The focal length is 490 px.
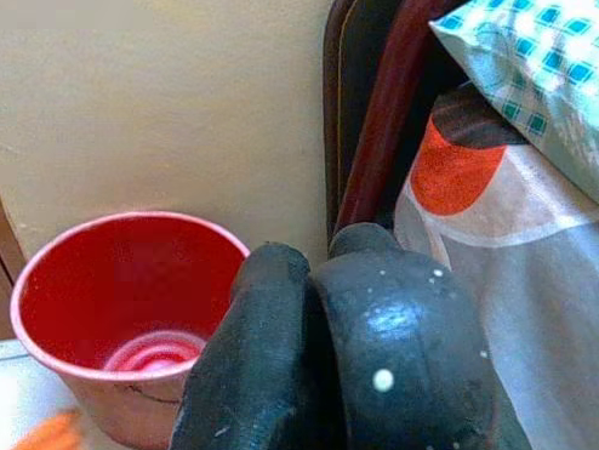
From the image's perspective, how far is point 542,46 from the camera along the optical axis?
1.220ft

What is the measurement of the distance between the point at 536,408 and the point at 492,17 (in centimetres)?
31.9

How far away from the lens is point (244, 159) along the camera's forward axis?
648 mm

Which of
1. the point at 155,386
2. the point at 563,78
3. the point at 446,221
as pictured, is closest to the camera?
the point at 563,78

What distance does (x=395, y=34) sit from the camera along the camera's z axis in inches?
18.80

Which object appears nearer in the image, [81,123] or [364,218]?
[81,123]

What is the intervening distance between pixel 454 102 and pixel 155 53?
0.314 metres

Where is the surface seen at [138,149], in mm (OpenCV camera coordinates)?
(-198, -93, 602)

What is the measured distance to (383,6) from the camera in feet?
1.676

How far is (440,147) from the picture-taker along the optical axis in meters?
0.472

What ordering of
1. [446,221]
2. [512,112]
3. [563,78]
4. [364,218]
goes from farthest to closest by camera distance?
[364,218], [446,221], [512,112], [563,78]

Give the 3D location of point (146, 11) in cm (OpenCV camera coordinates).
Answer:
(-15.5, -21.6, 49.6)

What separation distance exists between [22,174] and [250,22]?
1.084 ft

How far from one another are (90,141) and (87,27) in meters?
0.137

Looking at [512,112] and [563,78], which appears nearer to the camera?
[563,78]

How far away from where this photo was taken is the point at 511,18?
15.66 inches

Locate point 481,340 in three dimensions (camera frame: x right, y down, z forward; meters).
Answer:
(0.026, 0.017, 0.070)

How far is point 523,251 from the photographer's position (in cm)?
39.1

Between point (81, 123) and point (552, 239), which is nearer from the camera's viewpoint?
point (552, 239)

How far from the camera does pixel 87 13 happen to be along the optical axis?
48.6 cm

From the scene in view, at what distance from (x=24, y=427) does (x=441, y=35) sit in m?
0.757

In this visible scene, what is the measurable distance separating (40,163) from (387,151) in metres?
0.413

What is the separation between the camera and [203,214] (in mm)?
697
